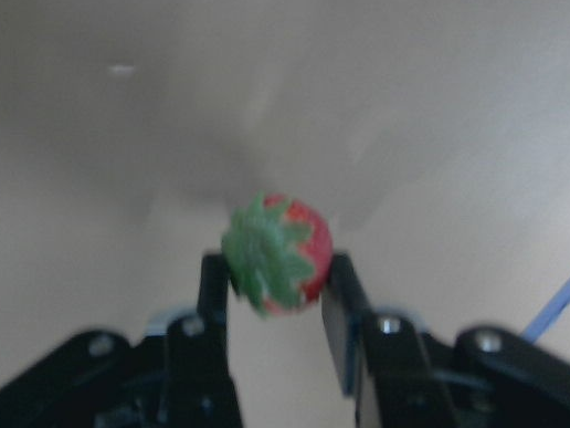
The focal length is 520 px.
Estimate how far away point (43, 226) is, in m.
0.16
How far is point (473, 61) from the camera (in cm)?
14.2
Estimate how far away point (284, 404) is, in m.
0.23
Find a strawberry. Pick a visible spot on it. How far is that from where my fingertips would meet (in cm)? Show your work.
Where the fingertips would meet: pixel (276, 286), depth ~ 15.9 cm
Strawberry: pixel (276, 244), depth ~ 13.7 cm
Forward = object depth - fingertip depth = 13.7 - 15.9 = -2.2 cm
Right of the fingertips ~ -0.2 cm
Down from the fingertips ~ -1.6 cm
Total distance = sqrt(forward**2 + right**2 + down**2) = sqrt((-2.2)**2 + (-0.2)**2 + (-1.6)**2) = 2.7 cm
